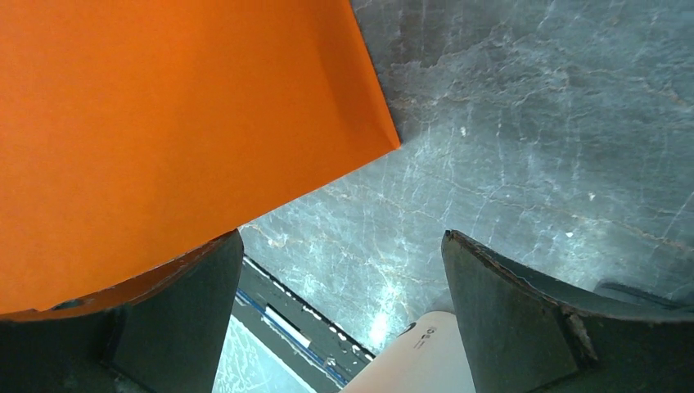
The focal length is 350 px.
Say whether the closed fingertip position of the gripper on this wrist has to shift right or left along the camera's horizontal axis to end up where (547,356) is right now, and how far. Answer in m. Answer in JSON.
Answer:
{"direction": "right", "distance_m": 0.044}

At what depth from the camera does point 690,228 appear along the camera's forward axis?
0.158 m

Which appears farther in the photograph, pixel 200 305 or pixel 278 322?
pixel 278 322

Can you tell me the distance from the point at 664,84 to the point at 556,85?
39 mm

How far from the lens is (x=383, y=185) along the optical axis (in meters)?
0.255

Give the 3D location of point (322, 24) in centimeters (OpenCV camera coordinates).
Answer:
(-1.3, -10.3, 21.0)

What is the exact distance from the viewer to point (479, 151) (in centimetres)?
20.4

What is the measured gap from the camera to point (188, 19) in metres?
0.168

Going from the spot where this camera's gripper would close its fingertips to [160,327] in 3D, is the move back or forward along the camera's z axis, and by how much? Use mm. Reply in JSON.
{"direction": "back", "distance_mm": 66}

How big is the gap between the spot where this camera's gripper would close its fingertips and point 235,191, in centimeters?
6.4

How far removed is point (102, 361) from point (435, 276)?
220 mm

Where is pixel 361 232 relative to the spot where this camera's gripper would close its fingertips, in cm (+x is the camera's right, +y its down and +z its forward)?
(1.4, 1.2, 13.5)

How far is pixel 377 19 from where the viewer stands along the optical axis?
0.703 feet

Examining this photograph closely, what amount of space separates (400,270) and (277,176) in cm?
13.2

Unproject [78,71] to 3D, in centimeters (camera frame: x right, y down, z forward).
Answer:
(-11.0, -5.2, 14.4)

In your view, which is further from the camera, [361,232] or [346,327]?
[346,327]

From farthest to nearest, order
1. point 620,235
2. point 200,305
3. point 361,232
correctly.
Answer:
point 361,232 > point 620,235 > point 200,305

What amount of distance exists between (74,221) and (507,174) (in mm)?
210

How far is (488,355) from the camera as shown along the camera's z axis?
0.102 metres

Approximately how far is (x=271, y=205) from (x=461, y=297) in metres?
0.107

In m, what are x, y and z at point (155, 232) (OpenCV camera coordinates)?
(-0.086, 0.016, 0.159)

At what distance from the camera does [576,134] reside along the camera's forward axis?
17.2cm

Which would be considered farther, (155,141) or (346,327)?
(346,327)

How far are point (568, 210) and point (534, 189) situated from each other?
0.065 feet

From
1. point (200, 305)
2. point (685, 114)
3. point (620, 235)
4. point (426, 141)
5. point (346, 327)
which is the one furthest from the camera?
point (346, 327)

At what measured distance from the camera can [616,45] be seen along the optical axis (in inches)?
5.99

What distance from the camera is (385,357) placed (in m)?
0.226
